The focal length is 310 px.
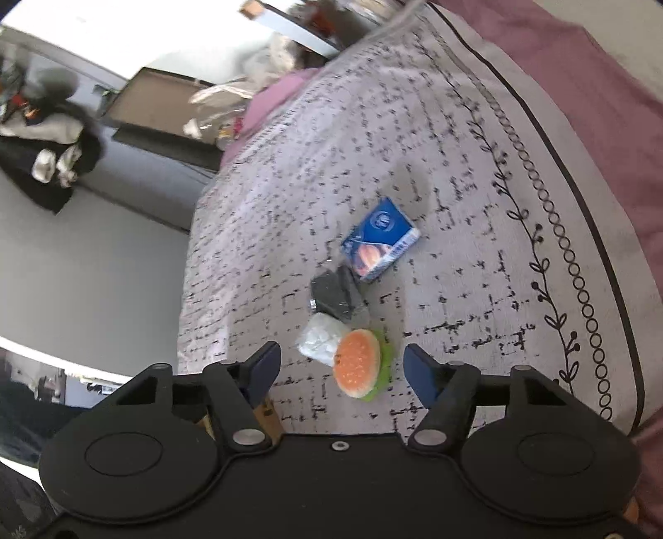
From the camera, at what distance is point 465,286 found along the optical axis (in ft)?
0.778

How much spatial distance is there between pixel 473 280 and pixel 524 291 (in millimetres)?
45

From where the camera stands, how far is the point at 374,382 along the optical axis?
0.235 meters

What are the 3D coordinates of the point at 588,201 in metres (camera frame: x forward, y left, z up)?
(0.179, -0.194, 0.056)

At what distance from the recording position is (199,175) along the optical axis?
1340mm

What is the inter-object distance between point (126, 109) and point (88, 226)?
0.863 metres

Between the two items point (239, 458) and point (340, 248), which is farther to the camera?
point (340, 248)

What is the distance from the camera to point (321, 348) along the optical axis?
0.269m

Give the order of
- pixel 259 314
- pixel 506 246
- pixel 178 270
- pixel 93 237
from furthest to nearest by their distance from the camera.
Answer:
pixel 178 270, pixel 93 237, pixel 259 314, pixel 506 246

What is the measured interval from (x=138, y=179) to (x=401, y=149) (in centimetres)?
149.5

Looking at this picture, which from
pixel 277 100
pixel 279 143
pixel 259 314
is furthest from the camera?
pixel 277 100

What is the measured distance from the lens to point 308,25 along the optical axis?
1.812ft

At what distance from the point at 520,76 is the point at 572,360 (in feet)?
0.931

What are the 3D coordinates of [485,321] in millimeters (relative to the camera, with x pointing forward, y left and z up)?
(217, -111, -37)

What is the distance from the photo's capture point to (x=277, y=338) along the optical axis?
37.3cm

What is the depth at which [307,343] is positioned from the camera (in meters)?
0.272

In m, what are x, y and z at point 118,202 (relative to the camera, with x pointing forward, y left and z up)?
(1.375, 1.247, 0.402)

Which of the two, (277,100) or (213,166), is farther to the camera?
(213,166)

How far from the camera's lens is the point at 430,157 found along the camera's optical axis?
0.954 ft

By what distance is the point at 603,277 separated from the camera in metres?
0.162

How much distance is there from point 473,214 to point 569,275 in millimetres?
99

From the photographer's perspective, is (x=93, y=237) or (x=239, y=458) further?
(x=93, y=237)

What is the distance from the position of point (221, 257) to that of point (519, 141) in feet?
1.728
